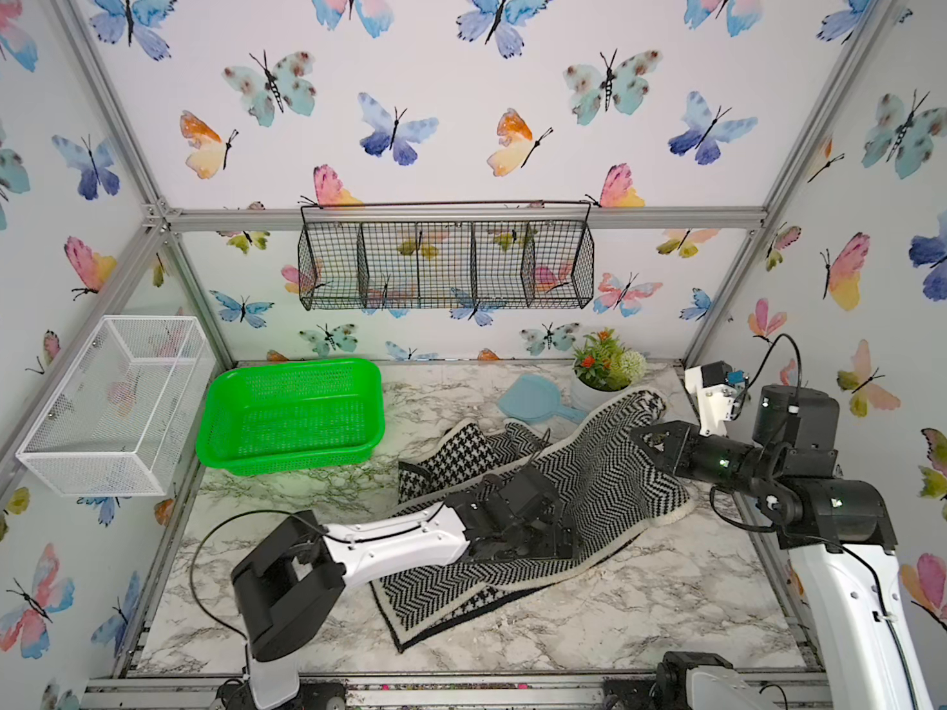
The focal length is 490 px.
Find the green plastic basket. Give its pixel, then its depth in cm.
(262, 418), 112.3 cm
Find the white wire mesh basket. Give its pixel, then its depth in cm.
(137, 387), 92.2 cm
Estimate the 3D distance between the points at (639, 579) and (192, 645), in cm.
79.2
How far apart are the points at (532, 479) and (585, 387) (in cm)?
46.4
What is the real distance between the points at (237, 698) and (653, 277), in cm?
113.3
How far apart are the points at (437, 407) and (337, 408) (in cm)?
23.5
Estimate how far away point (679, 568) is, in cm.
90.2
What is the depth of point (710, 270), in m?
1.044
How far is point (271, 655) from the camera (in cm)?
46.9
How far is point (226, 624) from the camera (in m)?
0.494
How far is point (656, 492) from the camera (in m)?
0.649
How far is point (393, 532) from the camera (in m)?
0.523
